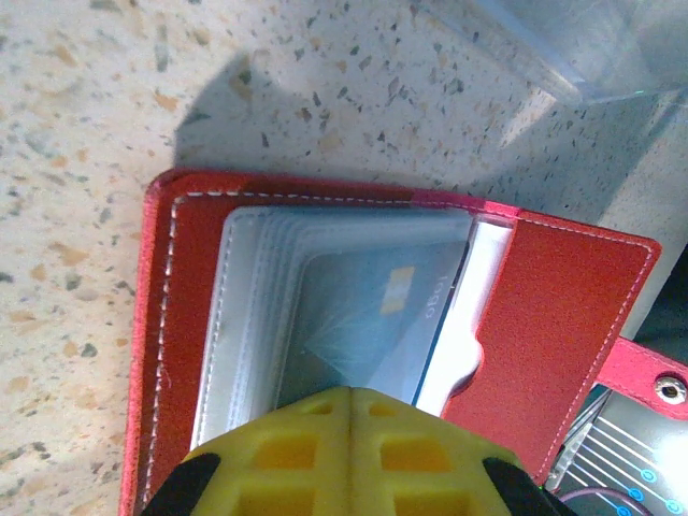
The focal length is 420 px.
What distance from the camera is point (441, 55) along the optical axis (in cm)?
8.7

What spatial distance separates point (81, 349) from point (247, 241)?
30mm

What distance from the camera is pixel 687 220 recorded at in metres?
0.419

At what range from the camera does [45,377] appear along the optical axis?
0.061 meters

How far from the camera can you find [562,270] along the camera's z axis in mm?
128

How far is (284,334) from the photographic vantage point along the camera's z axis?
0.243ft

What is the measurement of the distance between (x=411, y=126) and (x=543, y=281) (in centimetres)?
7.0

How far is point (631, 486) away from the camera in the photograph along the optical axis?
59.4 centimetres

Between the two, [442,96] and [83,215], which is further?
[442,96]

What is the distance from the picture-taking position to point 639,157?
214 millimetres

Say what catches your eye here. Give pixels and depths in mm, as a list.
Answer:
- blue card (366, 312): 87 mm

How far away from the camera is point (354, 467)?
61mm

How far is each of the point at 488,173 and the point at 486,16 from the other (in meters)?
0.043

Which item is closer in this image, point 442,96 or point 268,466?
point 268,466

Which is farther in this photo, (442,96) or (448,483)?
(442,96)

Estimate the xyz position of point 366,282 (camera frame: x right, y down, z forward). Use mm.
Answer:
(4, 5, 83)

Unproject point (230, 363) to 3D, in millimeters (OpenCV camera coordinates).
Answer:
(-20, 19, 73)

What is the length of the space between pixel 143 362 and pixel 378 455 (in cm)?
3.9
